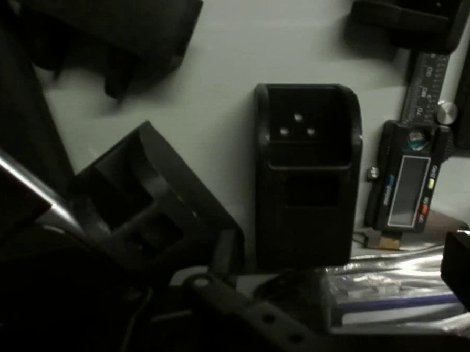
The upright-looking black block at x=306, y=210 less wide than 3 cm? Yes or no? No.
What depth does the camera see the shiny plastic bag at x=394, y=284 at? 21.5 cm.
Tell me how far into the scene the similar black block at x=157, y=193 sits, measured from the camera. 16.7 cm.
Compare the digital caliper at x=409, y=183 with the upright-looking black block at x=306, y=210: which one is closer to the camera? The upright-looking black block.
